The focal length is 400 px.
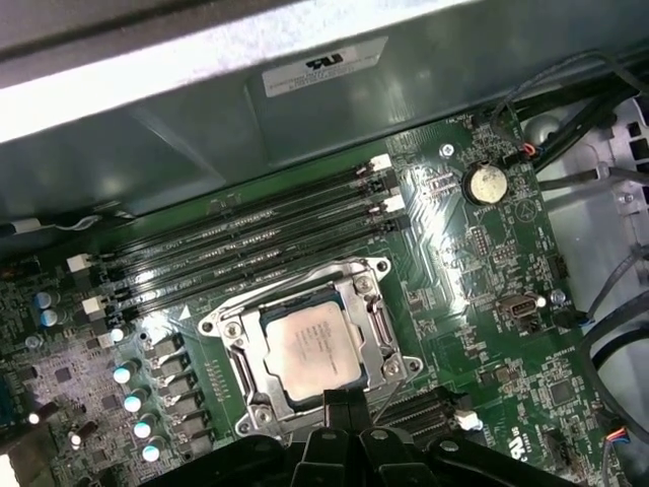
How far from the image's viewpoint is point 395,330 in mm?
211

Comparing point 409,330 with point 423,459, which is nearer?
point 423,459

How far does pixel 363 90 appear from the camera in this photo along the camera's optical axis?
124mm

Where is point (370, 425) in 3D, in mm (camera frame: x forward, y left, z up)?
(120, -14, -53)

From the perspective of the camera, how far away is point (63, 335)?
197 mm

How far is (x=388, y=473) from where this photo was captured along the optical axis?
84mm

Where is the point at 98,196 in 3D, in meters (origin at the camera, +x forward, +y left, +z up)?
(0.154, 0.086, 0.020)

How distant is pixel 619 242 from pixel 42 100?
28.0 centimetres

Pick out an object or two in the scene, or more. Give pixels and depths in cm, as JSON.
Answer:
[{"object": "cpu cover", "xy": [235, 357], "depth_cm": 20.0}]

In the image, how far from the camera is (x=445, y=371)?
0.214 meters

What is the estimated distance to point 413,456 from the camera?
101 mm

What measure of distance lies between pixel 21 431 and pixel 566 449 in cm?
27.5

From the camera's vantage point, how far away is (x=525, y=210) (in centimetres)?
21.6

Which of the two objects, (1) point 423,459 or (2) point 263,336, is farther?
(2) point 263,336

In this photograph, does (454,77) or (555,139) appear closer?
(454,77)

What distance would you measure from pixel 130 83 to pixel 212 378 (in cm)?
17.6

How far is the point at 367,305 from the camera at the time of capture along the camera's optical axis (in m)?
0.204

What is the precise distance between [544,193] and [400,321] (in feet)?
0.379
